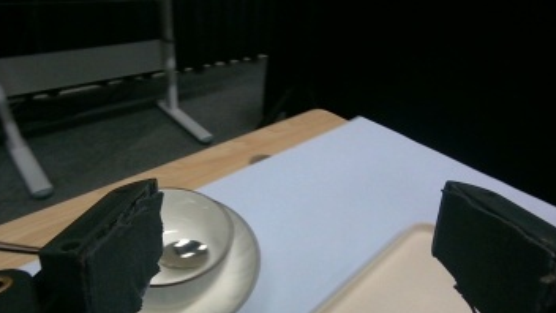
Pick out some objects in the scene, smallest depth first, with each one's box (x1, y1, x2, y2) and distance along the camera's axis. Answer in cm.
silver metal spoon: [160, 239, 208, 269]; 31.8 cm
white bowl: [144, 188, 234, 308]; 33.1 cm

